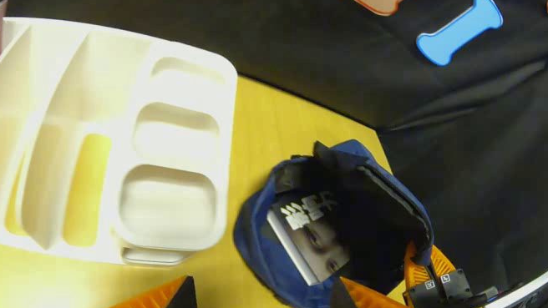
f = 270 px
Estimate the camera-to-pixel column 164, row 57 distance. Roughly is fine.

26 cm

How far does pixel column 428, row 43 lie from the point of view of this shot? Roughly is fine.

49 cm

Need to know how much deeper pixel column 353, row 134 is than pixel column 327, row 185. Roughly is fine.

28 cm

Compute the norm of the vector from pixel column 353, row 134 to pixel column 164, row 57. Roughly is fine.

63 cm

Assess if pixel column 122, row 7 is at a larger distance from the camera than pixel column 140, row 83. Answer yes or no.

yes

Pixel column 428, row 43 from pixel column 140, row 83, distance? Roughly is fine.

58 cm

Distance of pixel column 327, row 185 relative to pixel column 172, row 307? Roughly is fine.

42 cm

